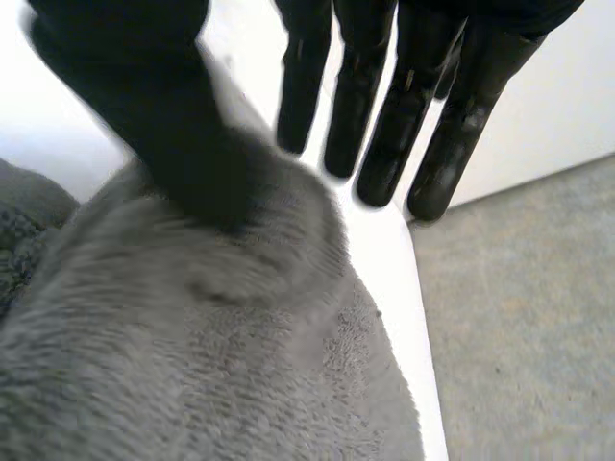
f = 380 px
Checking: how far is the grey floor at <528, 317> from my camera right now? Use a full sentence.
Relative to the camera, the grey floor at <528, 317> sits at a depth of 24.4 in.
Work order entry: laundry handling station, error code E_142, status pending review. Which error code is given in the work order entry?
The error code given is E_142.
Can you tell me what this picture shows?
A black robotic hand with several fingers is held over fuzzy, towel-like fabric on a white surface, with a floor visible off to the side.
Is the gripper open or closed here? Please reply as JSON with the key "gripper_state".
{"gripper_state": "open"}
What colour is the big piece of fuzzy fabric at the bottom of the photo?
The fuzzy fabric is grey.
